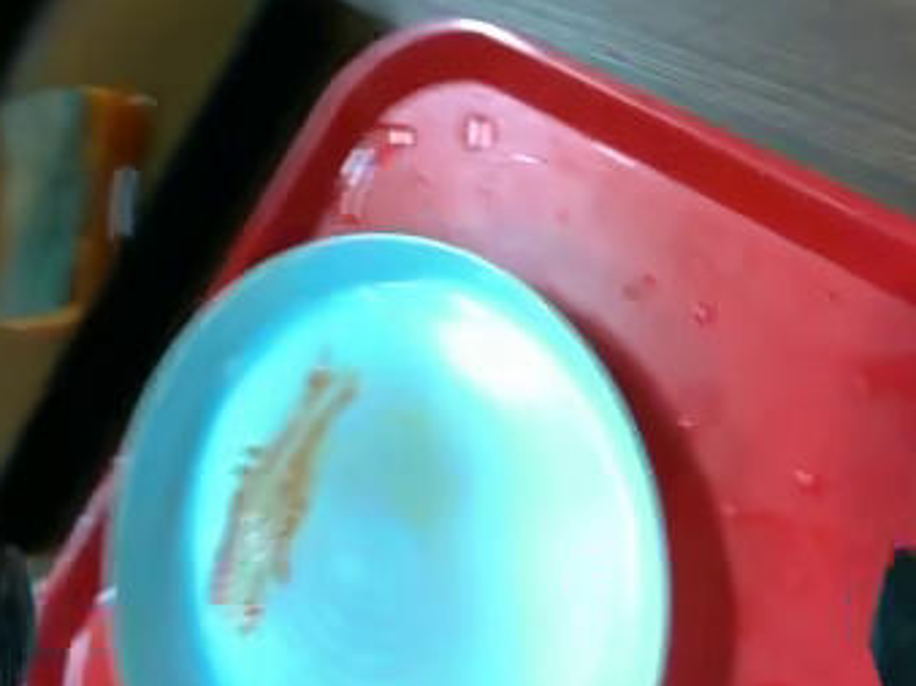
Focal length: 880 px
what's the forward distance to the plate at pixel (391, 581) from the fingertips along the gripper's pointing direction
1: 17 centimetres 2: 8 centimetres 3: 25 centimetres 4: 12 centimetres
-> 4
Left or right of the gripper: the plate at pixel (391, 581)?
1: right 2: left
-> 2
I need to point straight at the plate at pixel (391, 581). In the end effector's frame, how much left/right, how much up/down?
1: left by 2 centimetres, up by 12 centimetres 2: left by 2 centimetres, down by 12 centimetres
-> 2
